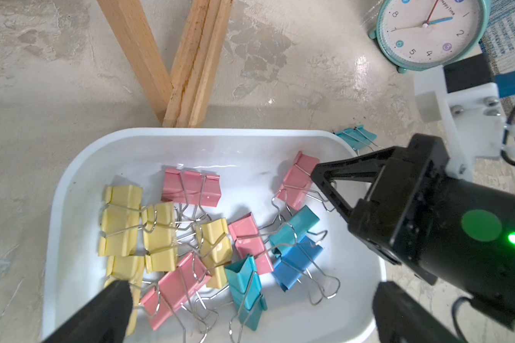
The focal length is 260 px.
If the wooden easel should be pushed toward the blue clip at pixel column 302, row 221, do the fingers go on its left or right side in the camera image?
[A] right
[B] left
B
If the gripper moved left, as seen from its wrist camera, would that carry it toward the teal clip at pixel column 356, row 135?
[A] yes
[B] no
B
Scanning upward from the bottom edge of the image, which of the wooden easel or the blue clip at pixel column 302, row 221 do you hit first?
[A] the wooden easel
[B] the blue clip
B
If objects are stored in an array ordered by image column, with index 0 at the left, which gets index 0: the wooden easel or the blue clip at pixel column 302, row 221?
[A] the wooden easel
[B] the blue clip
A
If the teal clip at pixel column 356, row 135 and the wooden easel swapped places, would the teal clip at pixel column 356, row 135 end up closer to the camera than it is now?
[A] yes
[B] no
A
